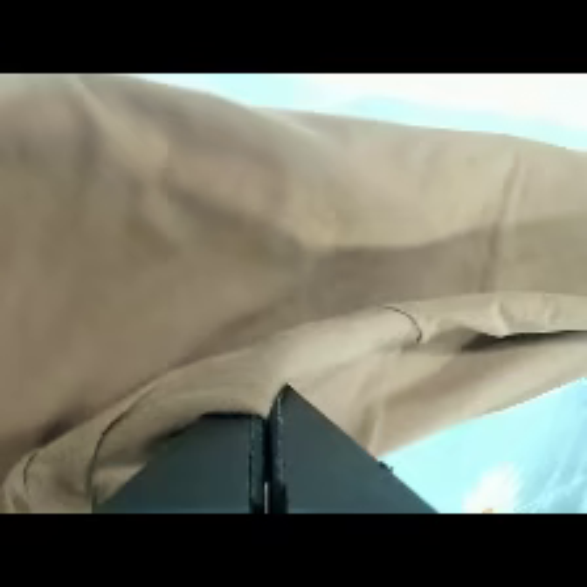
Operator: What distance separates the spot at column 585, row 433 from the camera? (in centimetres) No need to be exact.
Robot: Roughly 56 cm.
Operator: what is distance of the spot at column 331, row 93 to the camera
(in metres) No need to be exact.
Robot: Maybe 0.26 m.
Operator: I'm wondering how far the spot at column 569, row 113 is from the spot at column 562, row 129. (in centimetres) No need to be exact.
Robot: They're about 1 cm apart.
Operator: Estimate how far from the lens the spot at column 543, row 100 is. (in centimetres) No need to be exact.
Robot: 35 cm from the camera.
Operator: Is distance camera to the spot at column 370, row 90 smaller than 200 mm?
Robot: no
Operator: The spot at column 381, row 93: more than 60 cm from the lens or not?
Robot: no
